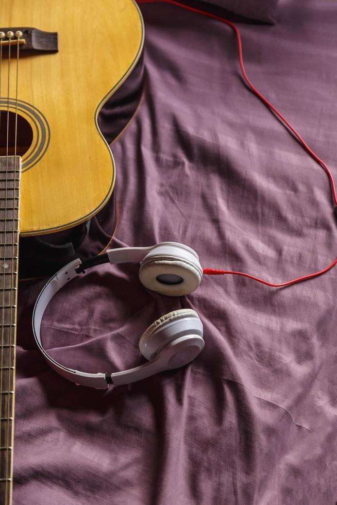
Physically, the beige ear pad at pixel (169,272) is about 6.9 cm in length.
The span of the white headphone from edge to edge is 14.4 cm.
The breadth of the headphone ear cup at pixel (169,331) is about 7.0 cm.
